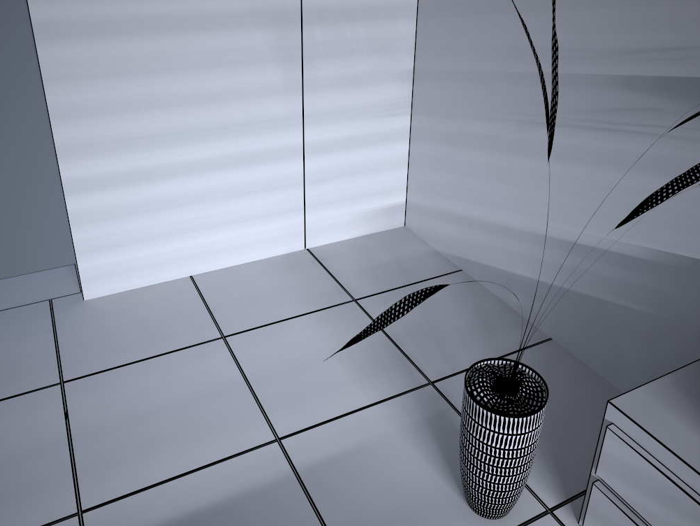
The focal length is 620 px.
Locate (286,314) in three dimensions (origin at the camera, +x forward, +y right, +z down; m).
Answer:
(2.69, -0.28, 0.22)

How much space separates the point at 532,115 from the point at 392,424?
1265 millimetres

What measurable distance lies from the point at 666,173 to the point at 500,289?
1029mm

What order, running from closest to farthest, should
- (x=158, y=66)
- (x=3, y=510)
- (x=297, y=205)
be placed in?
(x=3, y=510)
(x=158, y=66)
(x=297, y=205)

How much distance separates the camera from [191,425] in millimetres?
2135

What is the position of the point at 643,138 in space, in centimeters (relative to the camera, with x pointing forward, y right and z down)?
(194, 94, -40)

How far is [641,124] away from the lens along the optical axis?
1.93 meters

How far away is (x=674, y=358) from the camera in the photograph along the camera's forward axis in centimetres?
206

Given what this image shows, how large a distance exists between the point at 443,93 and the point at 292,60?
0.72 meters

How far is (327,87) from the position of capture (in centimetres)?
282

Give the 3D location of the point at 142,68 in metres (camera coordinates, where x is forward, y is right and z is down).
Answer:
(2.40, -0.83, -0.78)

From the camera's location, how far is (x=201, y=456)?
203 cm

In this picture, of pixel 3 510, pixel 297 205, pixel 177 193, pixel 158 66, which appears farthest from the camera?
pixel 297 205

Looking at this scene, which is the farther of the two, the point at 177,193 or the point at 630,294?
the point at 177,193

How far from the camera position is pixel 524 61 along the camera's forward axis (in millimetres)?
2315

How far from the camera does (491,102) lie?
100 inches

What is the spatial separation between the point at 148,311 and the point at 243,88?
1049 millimetres

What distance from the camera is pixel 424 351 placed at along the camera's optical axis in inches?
98.1

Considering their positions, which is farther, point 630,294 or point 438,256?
point 438,256

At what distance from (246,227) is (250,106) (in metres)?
0.60

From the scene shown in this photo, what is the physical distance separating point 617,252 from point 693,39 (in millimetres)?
752

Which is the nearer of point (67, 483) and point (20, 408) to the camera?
point (67, 483)

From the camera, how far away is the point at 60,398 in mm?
2235
